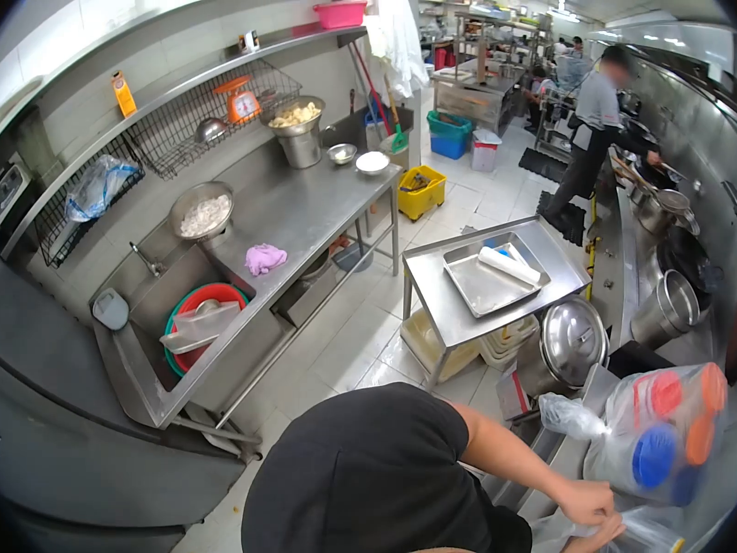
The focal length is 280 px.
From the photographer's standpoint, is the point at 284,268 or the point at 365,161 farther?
the point at 365,161

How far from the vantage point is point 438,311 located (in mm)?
922

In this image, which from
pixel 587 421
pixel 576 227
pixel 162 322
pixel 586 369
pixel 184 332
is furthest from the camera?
pixel 576 227

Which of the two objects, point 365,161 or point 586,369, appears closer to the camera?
point 586,369

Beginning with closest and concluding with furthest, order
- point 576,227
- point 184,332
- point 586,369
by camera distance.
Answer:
point 586,369
point 184,332
point 576,227

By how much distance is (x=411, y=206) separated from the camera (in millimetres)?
2141

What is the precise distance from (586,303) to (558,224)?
4.745 ft

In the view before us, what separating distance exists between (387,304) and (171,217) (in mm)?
1369

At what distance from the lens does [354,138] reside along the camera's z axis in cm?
198.6

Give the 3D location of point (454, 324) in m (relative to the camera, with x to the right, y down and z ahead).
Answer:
(0.283, 0.158, 0.898)

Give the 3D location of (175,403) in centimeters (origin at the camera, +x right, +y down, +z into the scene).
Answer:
(-62.9, 42.2, 69.9)

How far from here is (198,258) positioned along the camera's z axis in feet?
3.80

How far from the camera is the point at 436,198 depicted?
2.19m

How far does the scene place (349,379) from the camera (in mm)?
1619

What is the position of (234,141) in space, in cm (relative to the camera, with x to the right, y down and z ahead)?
(-69.3, -68.8, 121.4)

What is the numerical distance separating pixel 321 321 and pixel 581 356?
1541 millimetres

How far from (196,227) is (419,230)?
1673 millimetres

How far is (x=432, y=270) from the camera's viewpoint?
1.03 meters

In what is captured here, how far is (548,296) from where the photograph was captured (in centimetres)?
92.5

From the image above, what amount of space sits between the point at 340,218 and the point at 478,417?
3.125 feet

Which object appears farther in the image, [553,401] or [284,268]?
[284,268]

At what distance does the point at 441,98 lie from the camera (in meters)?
2.48

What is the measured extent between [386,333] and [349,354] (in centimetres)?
26.3
